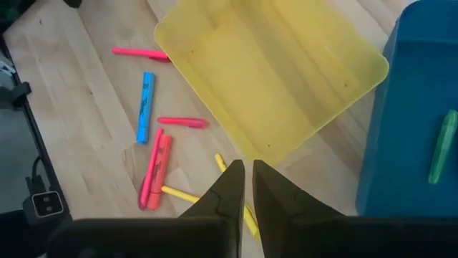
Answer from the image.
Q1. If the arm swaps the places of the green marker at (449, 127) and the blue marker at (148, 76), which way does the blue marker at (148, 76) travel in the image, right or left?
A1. right

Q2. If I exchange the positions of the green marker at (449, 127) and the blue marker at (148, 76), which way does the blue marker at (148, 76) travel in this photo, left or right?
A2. right

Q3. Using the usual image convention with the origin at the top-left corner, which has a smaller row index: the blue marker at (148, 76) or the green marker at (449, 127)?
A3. the blue marker

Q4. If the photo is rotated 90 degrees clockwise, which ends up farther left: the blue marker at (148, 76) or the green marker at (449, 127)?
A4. the green marker

